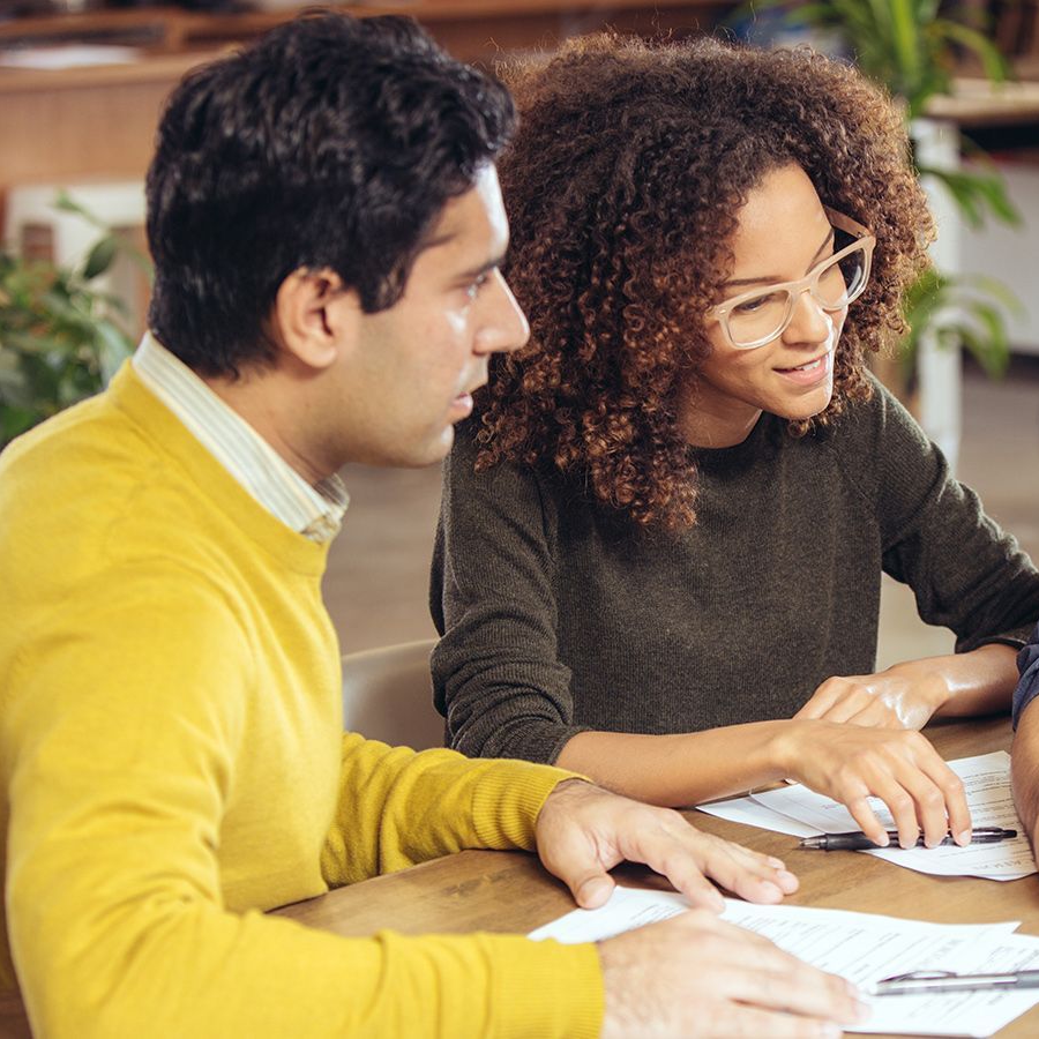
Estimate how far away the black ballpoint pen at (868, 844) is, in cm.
269.9
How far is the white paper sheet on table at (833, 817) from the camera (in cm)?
276.9
